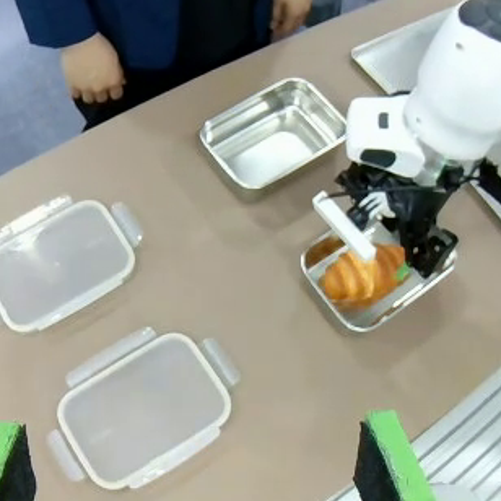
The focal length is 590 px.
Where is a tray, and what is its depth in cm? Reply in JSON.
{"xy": [360, 321], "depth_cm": 71.9}
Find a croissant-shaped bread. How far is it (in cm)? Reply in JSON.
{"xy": [355, 283], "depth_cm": 70.3}
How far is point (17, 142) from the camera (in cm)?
191.4
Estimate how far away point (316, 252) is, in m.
0.724
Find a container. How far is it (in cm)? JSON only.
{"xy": [150, 402], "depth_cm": 68.5}
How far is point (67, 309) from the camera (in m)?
0.721
